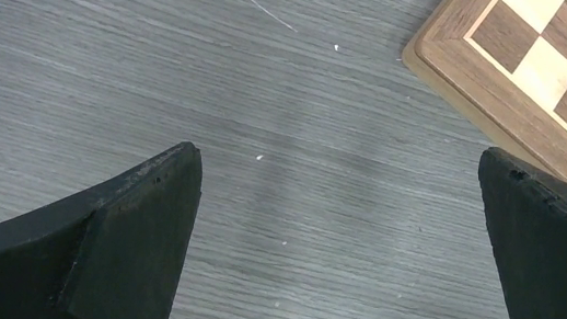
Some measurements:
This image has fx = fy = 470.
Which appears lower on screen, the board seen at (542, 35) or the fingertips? The fingertips.
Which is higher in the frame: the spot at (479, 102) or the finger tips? The spot at (479, 102).
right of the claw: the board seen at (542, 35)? Yes.
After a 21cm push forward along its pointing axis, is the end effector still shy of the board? No.
